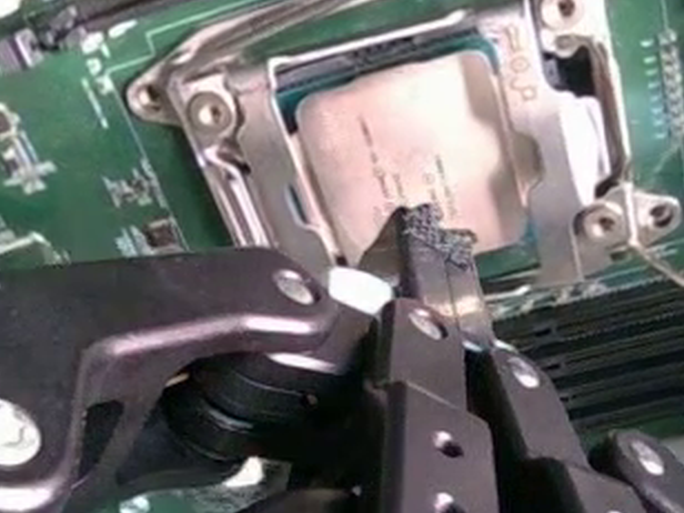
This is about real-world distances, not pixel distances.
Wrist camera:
The vector from point (456, 398) to point (9, 345) has a length of 5.2 centimetres.
Point (9, 345) lies at roughly 8.0 centimetres from the camera.
Of the pair point (29, 180) and point (456, 398), the one farther out is point (29, 180).
